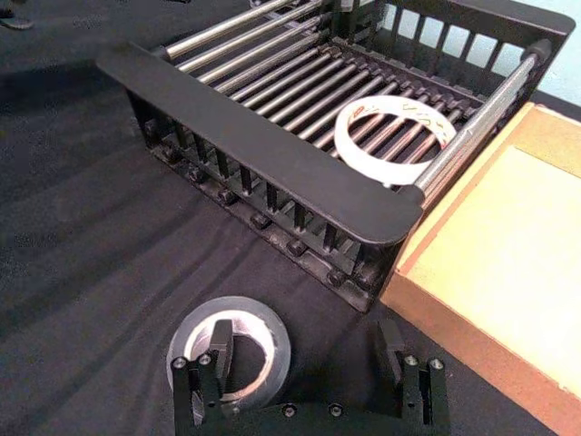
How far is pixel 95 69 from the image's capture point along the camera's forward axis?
0.373m

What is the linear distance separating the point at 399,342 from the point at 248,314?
75 millimetres

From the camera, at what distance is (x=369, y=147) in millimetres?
281

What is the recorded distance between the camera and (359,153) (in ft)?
0.848

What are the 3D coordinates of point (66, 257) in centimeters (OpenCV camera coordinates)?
(-14.7, 2.2, 23.1)

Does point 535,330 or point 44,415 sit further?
point 535,330

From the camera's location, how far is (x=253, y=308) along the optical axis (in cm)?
18.4

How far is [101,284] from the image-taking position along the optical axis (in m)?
0.219

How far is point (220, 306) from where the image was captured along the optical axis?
0.603 ft

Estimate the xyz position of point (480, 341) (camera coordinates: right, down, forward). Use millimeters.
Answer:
(90, 57, 171)

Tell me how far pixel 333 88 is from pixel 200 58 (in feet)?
0.435

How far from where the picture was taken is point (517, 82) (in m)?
0.236

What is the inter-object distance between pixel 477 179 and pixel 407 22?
278 mm

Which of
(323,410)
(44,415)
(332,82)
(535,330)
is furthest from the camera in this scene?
(332,82)

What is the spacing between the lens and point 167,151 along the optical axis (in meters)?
0.277

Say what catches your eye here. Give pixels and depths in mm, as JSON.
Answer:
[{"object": "white tape", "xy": [395, 137], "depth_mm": 305}, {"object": "silver tape", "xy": [278, 341], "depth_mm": 173}, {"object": "brown box", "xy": [490, 258], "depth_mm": 234}, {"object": "black box", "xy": [263, 139], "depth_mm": 171}]

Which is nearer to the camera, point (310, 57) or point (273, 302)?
point (273, 302)

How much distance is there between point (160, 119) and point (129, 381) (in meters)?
0.183
